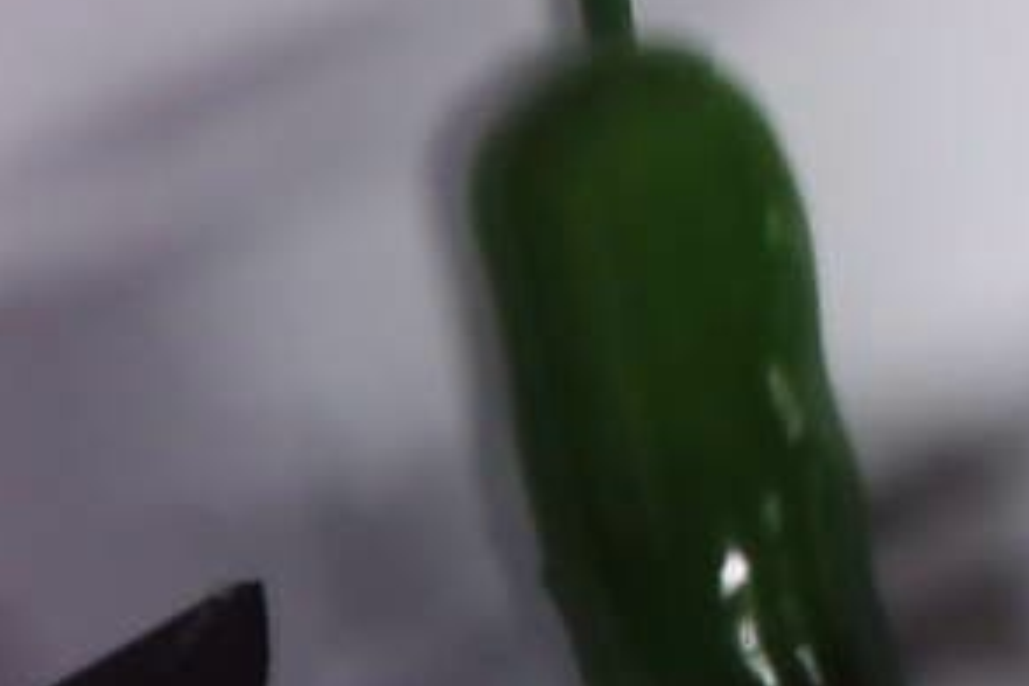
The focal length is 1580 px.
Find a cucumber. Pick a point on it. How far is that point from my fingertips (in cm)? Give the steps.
Where the fingertips would meet: at (728, 631), depth: about 13.3 cm
Cucumber: at (708, 586), depth: about 14.6 cm
Ahead = object depth - fingertip depth = 14.6 - 13.3 = 1.3 cm
Right of the fingertips: about -0.2 cm
Down from the fingertips: about -0.1 cm
Straight-line distance = sqrt(ahead^2 + right^2 + down^2) = sqrt(1.3^2 + (-0.2)^2 + (-0.1)^2) = 1.3 cm
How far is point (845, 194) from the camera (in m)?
0.182
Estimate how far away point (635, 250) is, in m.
0.150
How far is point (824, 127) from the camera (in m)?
0.184
